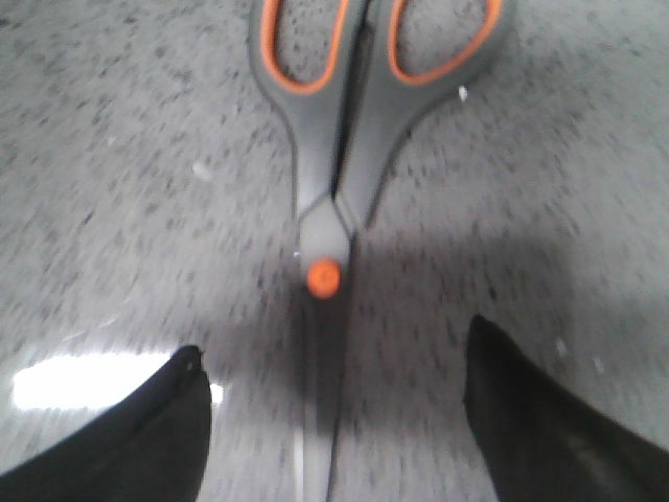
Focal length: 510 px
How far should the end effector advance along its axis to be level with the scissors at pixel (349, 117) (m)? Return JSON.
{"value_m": 0.065}
